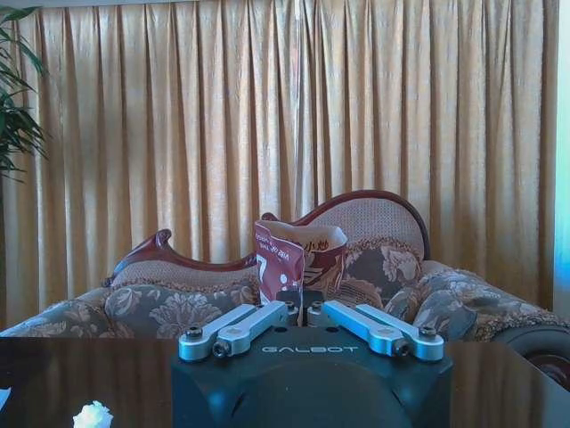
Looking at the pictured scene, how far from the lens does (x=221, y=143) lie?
2.322 meters

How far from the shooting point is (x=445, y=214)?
2.302 meters

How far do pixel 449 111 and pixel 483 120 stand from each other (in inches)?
8.91

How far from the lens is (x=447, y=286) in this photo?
1338mm

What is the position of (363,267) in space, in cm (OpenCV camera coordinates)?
(35.7, 22.3, 150.7)

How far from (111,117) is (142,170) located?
416 millimetres

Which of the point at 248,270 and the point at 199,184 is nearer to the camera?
the point at 248,270

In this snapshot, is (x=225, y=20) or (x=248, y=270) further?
(x=225, y=20)

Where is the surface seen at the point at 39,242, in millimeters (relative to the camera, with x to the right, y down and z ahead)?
(-1681, 186, 2401)

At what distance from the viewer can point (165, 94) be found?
7.649 ft

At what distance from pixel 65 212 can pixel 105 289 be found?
3.044 ft

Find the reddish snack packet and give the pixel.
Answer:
(289, 259)

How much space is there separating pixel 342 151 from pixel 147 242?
53.04 inches

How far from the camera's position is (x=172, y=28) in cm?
230.2

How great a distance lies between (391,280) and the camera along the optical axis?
58.15 inches

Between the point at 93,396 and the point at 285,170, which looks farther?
the point at 285,170

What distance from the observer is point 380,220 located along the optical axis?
5.634ft

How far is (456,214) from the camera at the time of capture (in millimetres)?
2301
